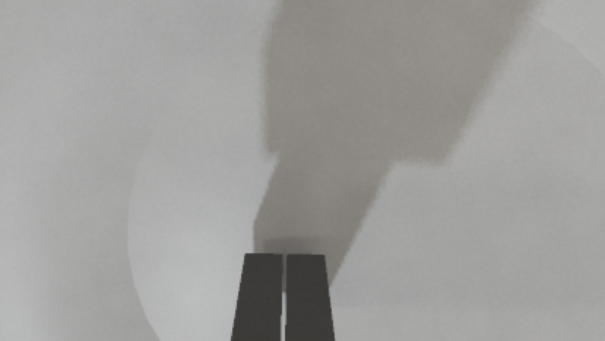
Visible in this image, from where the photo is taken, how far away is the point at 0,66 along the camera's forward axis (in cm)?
10.4

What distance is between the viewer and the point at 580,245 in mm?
129

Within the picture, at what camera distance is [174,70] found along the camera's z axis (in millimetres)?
113

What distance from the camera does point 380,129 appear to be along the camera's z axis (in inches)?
4.67

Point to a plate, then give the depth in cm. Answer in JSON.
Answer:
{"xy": [367, 132], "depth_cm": 11.9}
